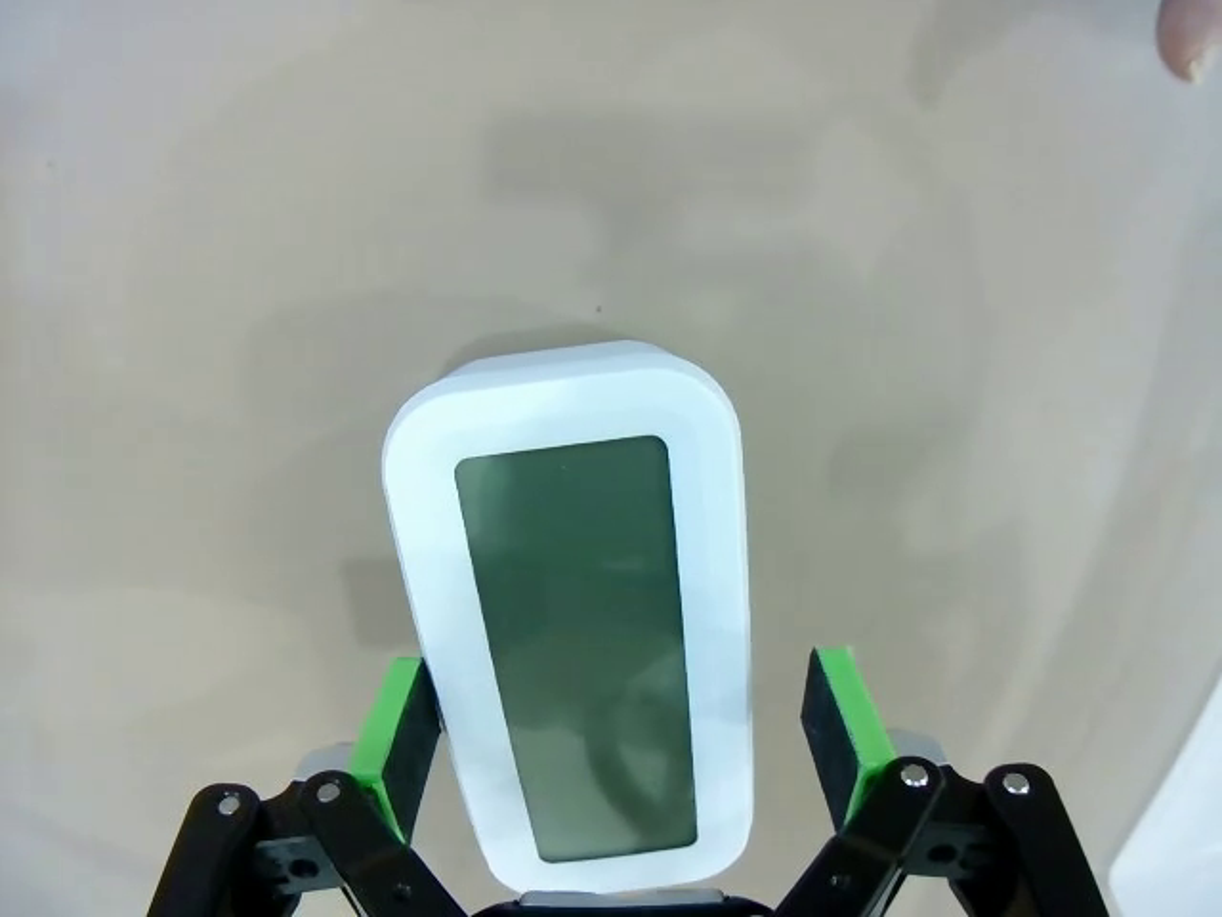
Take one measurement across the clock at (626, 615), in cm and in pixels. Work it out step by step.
Actual size ~ 6.8 cm
Edges: (419, 640), (747, 601)
Size in the image = sqrt((747 - 419)**2 + (640 - 601)**2) = 330 px
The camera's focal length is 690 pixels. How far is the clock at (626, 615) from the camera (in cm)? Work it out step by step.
Distance = focal length * actual size / size in the image = 690 * 6.8 / 330 = 14.2 cm
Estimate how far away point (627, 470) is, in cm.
13.0
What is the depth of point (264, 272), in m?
0.157
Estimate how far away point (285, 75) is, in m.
0.143
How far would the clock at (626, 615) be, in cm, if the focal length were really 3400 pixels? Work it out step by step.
Distance = focal length * actual size / size in the image = 3400 * 6.8 / 330 = 70.1 cm
